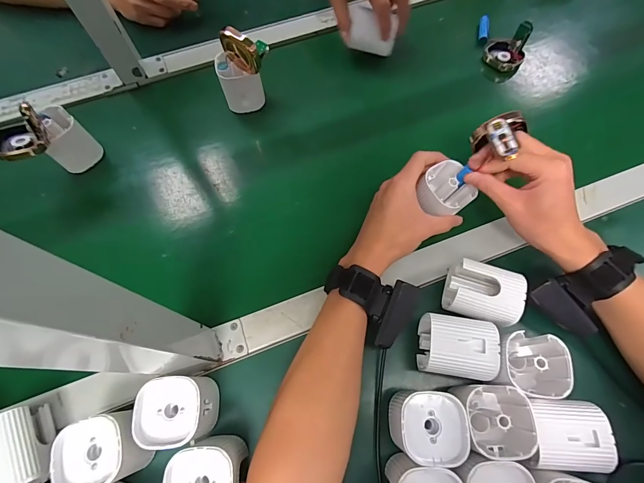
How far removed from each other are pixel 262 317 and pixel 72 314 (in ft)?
0.63

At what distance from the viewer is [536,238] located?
33.7 centimetres

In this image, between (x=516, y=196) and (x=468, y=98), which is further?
(x=468, y=98)

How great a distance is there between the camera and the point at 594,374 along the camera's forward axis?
0.35 m

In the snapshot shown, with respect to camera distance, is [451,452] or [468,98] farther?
[468,98]

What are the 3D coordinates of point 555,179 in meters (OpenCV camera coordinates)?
(0.209, -0.055, 0.301)

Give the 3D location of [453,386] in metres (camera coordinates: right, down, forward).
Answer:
(0.135, 0.149, 0.345)

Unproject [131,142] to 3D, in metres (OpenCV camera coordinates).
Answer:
(-0.277, -0.144, 0.488)

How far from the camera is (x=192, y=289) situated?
0.40m

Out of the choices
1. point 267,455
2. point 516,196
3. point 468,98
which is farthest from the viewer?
point 468,98

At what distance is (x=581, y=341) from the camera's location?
0.35m

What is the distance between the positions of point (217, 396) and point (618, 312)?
39.9 centimetres

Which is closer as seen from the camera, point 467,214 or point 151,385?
point 151,385

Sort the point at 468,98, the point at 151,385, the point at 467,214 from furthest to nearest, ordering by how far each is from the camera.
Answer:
the point at 468,98
the point at 467,214
the point at 151,385

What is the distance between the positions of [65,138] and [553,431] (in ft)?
2.00

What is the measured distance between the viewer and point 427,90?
62.8 cm

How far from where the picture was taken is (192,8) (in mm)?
543

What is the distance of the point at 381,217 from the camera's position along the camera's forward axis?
351 millimetres

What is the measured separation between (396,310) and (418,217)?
0.10 metres

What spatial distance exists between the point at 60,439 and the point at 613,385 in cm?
51.6

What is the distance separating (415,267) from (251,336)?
8.16 inches

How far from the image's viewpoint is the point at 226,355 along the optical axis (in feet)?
1.16

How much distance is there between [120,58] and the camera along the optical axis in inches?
18.89
